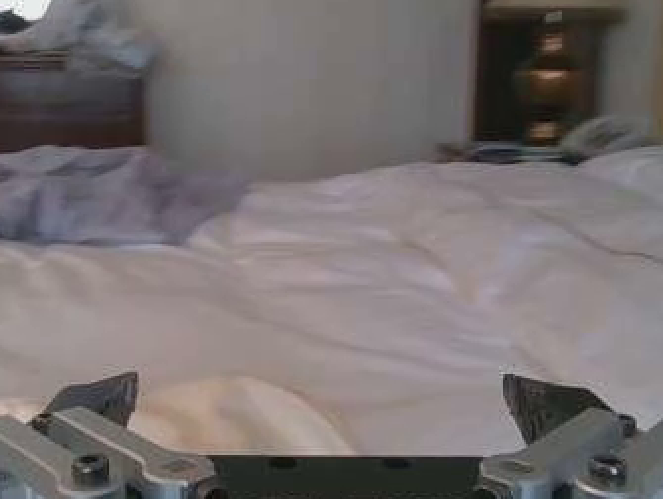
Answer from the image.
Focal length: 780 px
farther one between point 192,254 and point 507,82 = point 507,82
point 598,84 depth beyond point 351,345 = 185.4 cm
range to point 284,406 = 50.0 cm
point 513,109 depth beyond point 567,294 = 273.7 cm
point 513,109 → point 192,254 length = 271.1 cm
